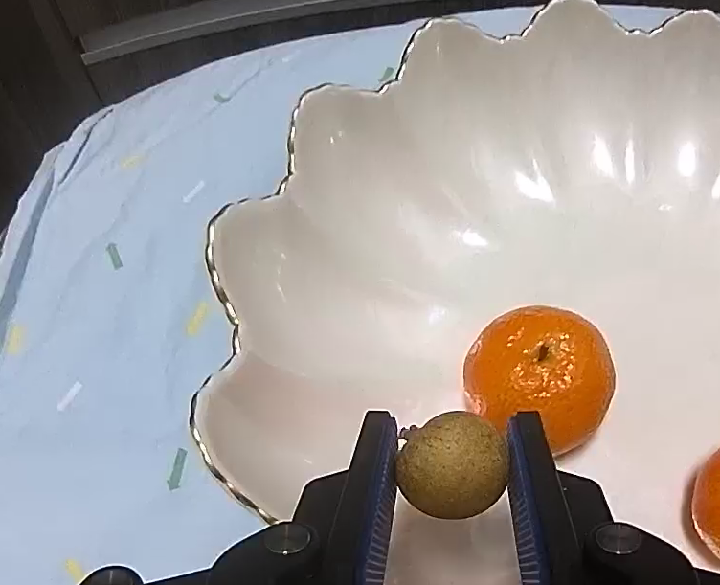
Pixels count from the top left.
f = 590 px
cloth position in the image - (95, 395)
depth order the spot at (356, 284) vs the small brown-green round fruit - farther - the spot at (356, 284)
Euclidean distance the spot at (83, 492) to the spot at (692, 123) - 293 millimeters
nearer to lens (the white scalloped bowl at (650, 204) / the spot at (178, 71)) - the white scalloped bowl at (650, 204)
